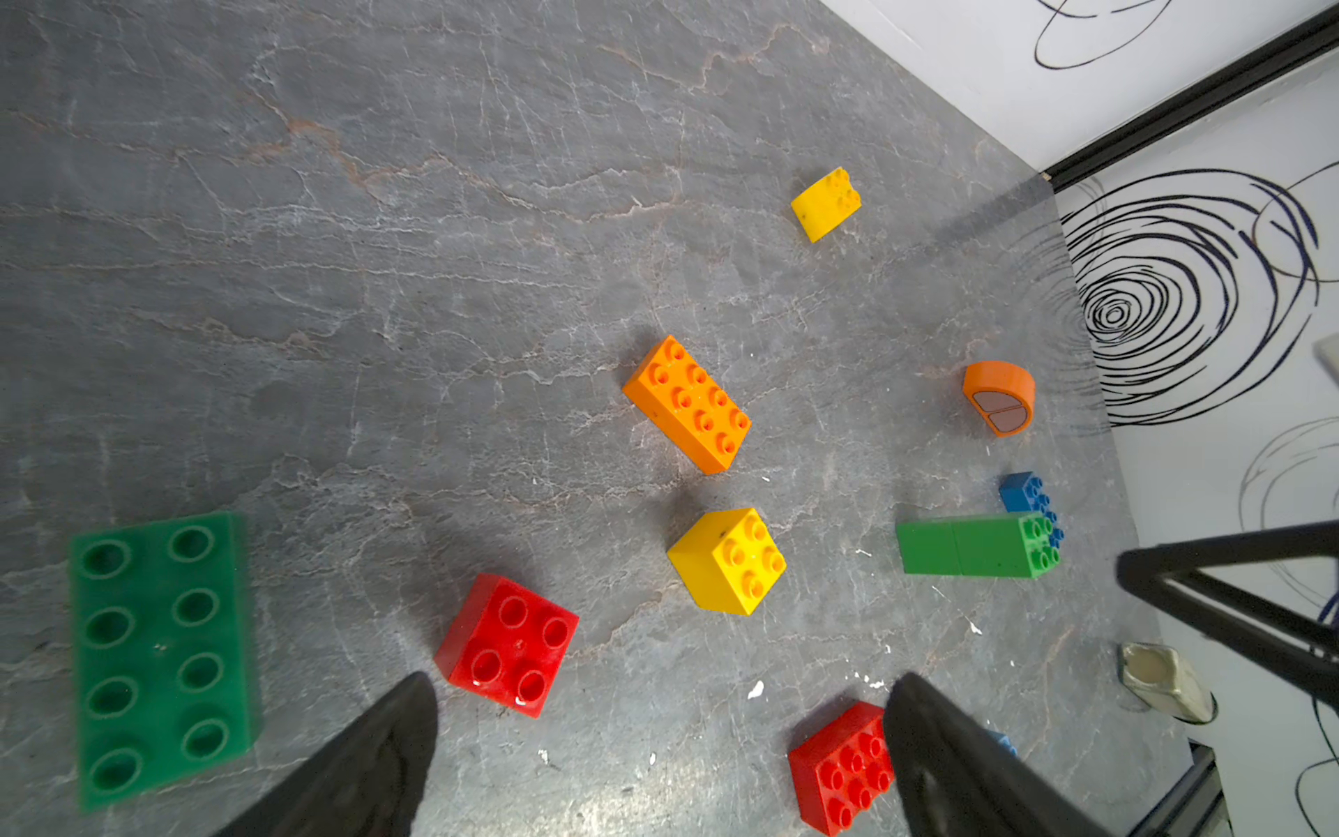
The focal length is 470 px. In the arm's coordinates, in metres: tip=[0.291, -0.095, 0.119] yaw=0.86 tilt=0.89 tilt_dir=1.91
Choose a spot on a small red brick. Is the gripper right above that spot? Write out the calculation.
Small red brick: at (506, 644)
Where the gripper would land: (551, 641)
Offset right in the image ≈ -0.014 m
Offset up in the image ≈ 0.000 m
Image right, in the arm's axes = (cos(yaw), sin(yaw)) = (cos(0.86), sin(0.86)) = (0.652, 0.758)
Image up, in the arm's axes = (-sin(yaw), cos(yaw)) = (-0.758, 0.652)
Move = offset right * image right + offset up * image up = -0.014 * (0.652, 0.758) + 0.000 * (-0.758, 0.652) = (-0.009, -0.011) m
Target = tip + move = (0.291, -0.095) + (-0.009, -0.011) = (0.282, -0.106) m
Distance to move = sqrt((-0.009)^2 + (-0.011)^2) = 0.014 m
Lined up (within 0.02 m)? 0.014 < 0.02, so yes
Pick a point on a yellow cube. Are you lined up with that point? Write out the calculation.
Yellow cube: at (727, 561)
Where the gripper would land: (551, 641)
Offset right in the image ≈ 0.076 m
Offset up in the image ≈ 0.023 m
Image right, in the arm's axes = (cos(yaw), sin(yaw)) = (cos(0.86), sin(0.86)) = (0.652, 0.758)
Image up, in the arm's axes = (-sin(yaw), cos(yaw)) = (-0.758, 0.652)
Move = offset right * image right + offset up * image up = 0.076 * (0.652, 0.758) + 0.023 * (-0.758, 0.652) = (0.032, 0.073) m
Target = tip + move = (0.291, -0.095) + (0.032, 0.073) = (0.323, -0.022) m
Distance to move = sqrt(0.032^2 + 0.073^2) = 0.080 m
Lined up (within 0.02 m)? 0.080 >= 0.02, so no
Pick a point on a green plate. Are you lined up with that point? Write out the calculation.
Green plate: at (164, 651)
Where the gripper would land: (551, 641)
Offset right in the image ≈ -0.097 m
Offset up in the image ≈ 0.002 m
Image right, in the arm's axes = (cos(yaw), sin(yaw)) = (cos(0.86), sin(0.86)) = (0.652, 0.758)
Image up, in the arm's axes = (-sin(yaw), cos(yaw)) = (-0.758, 0.652)
Move = offset right * image right + offset up * image up = -0.097 * (0.652, 0.758) + 0.002 * (-0.758, 0.652) = (-0.065, -0.072) m
Target = tip + move = (0.291, -0.095) + (-0.065, -0.072) = (0.226, -0.167) m
Distance to move = sqrt((-0.065)^2 + (-0.072)^2) = 0.097 m
Lined up (within 0.02 m)? 0.097 >= 0.02, so no
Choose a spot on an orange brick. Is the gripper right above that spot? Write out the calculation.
Orange brick: at (687, 402)
Where the gripper would land: (551, 641)
Offset right in the image ≈ 0.069 m
Offset up in the image ≈ 0.093 m
Image right, in the arm's axes = (cos(yaw), sin(yaw)) = (cos(0.86), sin(0.86)) = (0.652, 0.758)
Image up, in the arm's axes = (-sin(yaw), cos(yaw)) = (-0.758, 0.652)
Move = offset right * image right + offset up * image up = 0.069 * (0.652, 0.758) + 0.093 * (-0.758, 0.652) = (-0.026, 0.113) m
Target = tip + move = (0.291, -0.095) + (-0.026, 0.113) = (0.265, 0.018) m
Distance to move = sqrt((-0.026)^2 + 0.113^2) = 0.116 m
Lined up (within 0.02 m)? 0.116 >= 0.02, so no
